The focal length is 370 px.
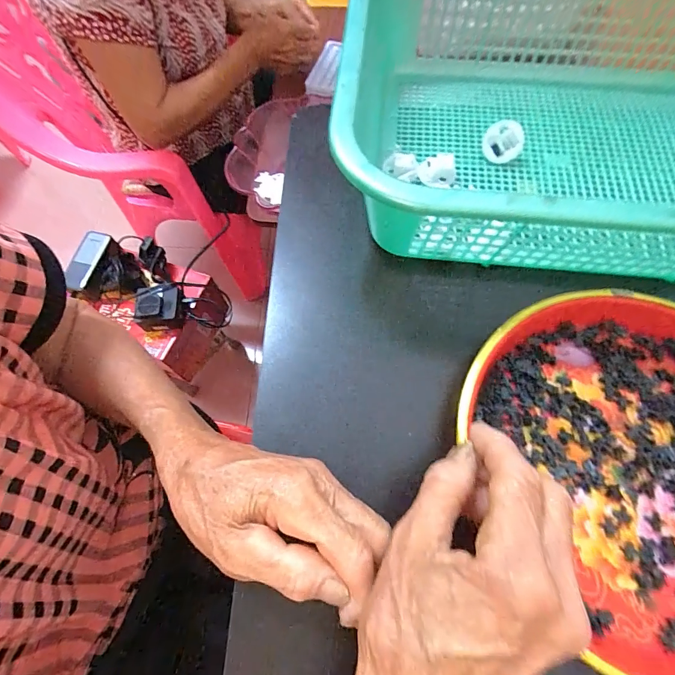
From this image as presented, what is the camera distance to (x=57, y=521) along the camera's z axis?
0.726ft

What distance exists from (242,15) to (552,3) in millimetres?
688

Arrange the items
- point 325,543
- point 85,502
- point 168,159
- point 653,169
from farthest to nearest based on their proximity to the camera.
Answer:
point 168,159
point 653,169
point 85,502
point 325,543

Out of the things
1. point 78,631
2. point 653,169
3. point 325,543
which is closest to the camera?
point 325,543

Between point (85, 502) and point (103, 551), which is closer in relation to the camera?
point (85, 502)

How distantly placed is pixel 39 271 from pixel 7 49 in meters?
0.877

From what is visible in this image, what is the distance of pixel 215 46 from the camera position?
27.84 inches

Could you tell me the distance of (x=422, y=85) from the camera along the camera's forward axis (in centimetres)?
39.6

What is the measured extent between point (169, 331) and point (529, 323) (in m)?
0.638

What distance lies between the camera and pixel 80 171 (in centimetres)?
73.0

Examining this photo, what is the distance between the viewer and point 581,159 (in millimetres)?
339

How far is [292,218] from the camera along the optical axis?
0.731m

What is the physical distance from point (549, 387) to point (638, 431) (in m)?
0.059

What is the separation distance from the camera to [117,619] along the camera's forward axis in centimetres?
31.4

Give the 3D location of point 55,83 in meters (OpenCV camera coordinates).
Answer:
(-0.648, -0.582, 0.831)

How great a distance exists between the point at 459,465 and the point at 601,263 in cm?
20.1

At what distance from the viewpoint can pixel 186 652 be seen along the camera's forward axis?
36.1 cm

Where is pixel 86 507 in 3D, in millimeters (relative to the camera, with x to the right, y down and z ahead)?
(-174, 117, 251)

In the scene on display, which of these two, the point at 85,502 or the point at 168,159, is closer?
the point at 85,502

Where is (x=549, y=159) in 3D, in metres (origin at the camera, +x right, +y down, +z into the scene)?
(0.190, -0.161, 0.338)

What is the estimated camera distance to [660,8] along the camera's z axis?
0.334m

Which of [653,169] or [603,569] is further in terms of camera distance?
[653,169]

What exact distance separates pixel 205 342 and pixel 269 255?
1.054ft
